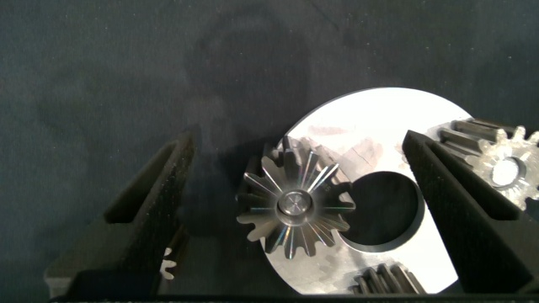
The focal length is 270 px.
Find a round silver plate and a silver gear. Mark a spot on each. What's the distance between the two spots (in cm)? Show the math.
Round silver plate: at (358, 125), depth ≈ 14.3 cm
Silver gear: at (296, 202), depth ≈ 11.6 cm
Gap in the image plane ≈ 4.9 cm
Depth gap = 14.3 - 11.6 = 2.7 cm
Distance = √(gap in the image plane² + depth gap²) = √(4.9² + 2.7²) = 5.6 cm
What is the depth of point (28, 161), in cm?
15.0
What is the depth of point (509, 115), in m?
0.148
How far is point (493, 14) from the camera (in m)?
0.135
